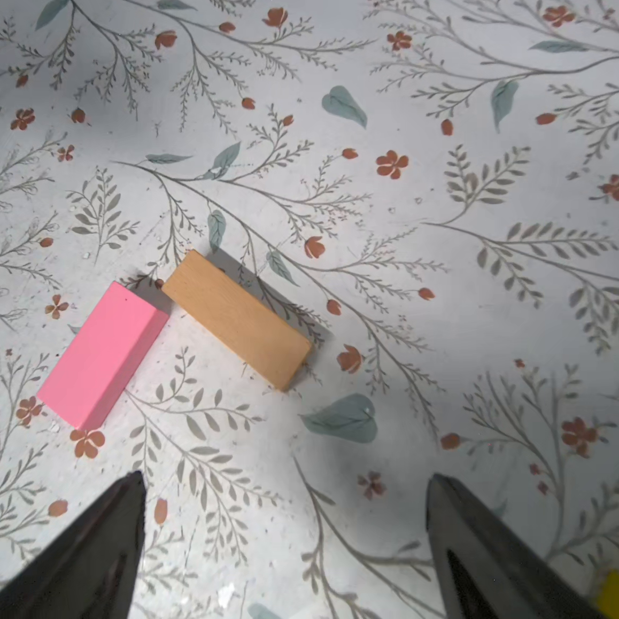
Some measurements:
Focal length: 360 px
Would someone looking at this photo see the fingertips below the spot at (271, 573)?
no

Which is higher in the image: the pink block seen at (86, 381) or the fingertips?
the pink block seen at (86, 381)

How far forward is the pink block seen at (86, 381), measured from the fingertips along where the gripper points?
approx. 66 millimetres

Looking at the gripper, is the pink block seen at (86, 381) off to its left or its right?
left

